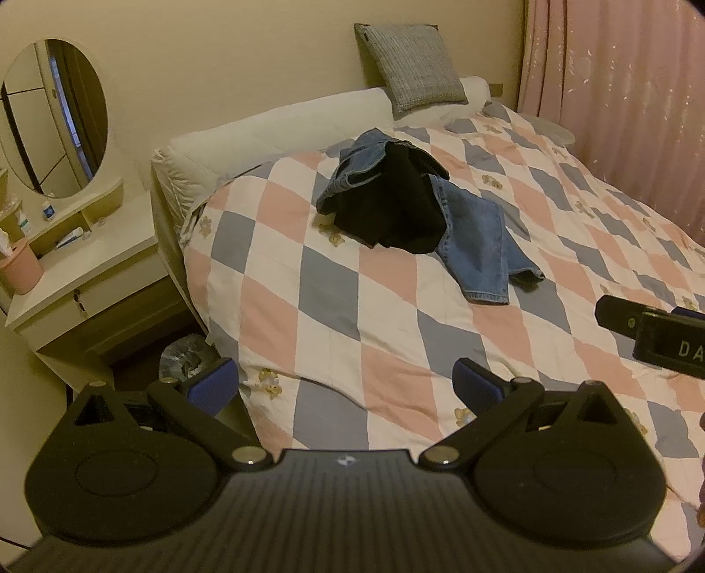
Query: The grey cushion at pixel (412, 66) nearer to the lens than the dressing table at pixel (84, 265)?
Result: No
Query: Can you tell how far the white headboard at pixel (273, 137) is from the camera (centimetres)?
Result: The white headboard at pixel (273, 137) sits about 90.5 centimetres away.
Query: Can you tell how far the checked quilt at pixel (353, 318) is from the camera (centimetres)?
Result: Somewhere near 59.9 centimetres.
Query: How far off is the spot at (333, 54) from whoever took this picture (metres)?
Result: Somewhere near 1.002 metres.
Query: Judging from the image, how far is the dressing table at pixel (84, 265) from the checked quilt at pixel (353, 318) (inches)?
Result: 29.3 inches or so.
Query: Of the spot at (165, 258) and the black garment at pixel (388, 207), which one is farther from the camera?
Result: The spot at (165, 258), by depth.
